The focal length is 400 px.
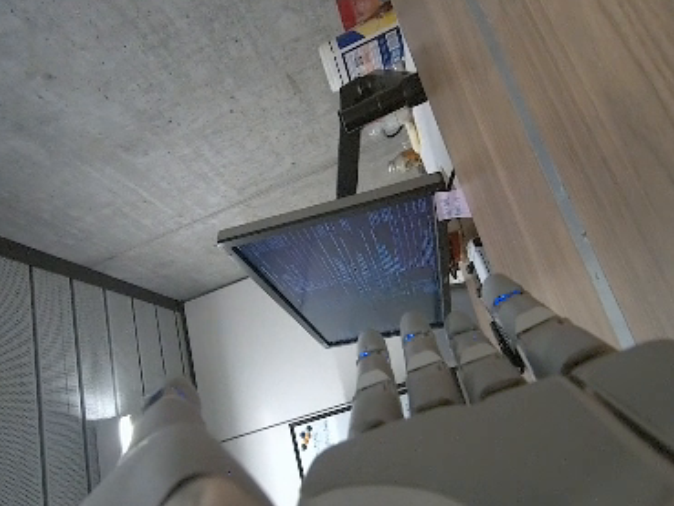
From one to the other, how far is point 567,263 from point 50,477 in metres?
1.818

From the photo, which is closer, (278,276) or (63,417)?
(278,276)

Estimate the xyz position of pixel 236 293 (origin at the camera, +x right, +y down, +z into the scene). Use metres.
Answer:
(-0.644, 0.244, 2.553)

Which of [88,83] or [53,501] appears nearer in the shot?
[88,83]

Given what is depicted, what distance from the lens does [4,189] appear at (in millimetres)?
1383

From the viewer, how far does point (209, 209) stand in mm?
1820

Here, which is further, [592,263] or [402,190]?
[402,190]

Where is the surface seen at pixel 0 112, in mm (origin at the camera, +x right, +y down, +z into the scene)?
(-950, -360, 1158)

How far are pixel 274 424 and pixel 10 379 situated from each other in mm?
1281

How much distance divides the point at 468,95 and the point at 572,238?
0.192 meters

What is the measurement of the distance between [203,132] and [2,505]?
4.350ft

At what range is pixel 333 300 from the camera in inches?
35.95

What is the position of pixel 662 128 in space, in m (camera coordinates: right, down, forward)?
(0.129, -0.044, 0.172)

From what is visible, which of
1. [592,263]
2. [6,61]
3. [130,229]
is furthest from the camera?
[130,229]

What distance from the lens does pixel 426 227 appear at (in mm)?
698

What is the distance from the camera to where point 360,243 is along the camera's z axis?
2.358ft

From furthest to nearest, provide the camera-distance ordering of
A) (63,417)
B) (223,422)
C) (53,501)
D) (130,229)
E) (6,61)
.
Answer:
(223,422)
(130,229)
(63,417)
(53,501)
(6,61)

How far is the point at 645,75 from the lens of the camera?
17.4 centimetres

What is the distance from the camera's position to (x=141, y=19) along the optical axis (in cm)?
107.2

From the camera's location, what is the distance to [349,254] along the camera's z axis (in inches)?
29.45

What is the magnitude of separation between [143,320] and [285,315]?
806 mm

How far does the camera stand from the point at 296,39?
1.257m

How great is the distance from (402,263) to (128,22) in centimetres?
89.7
